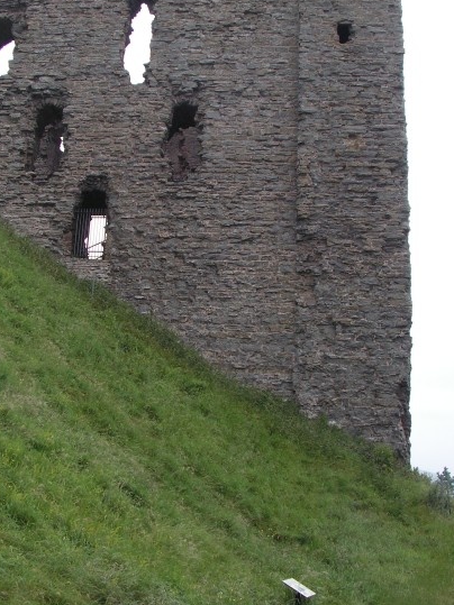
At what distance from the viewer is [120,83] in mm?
16765

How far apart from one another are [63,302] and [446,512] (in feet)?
23.0

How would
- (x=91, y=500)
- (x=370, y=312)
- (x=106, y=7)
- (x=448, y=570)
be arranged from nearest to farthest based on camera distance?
(x=91, y=500)
(x=448, y=570)
(x=370, y=312)
(x=106, y=7)

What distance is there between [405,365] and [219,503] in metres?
5.58

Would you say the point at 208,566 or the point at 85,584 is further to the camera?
the point at 208,566

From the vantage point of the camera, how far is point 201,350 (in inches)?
581

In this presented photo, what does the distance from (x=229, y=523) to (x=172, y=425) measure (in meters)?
2.06

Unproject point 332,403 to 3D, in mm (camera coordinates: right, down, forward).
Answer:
(1862, 1786, 14087)

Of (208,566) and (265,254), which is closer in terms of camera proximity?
(208,566)

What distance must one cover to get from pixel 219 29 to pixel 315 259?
573 centimetres

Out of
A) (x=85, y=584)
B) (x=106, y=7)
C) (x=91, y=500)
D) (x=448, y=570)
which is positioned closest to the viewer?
(x=85, y=584)

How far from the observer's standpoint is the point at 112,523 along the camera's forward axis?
7.08 meters

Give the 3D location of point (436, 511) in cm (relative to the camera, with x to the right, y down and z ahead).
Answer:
(328, 327, 1258)

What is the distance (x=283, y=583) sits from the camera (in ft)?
25.9

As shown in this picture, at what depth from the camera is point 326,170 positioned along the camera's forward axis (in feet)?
50.4

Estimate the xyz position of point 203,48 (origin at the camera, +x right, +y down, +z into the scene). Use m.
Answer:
(-0.49, -5.47, 16.64)

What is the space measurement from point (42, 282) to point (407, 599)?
7483mm

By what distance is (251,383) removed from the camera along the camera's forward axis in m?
14.5

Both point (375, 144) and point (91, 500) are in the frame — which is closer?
point (91, 500)

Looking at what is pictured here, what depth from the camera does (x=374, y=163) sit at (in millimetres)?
15335

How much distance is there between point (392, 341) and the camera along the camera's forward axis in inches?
560

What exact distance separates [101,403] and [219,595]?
147 inches

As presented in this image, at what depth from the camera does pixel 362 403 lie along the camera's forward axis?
46.1 feet
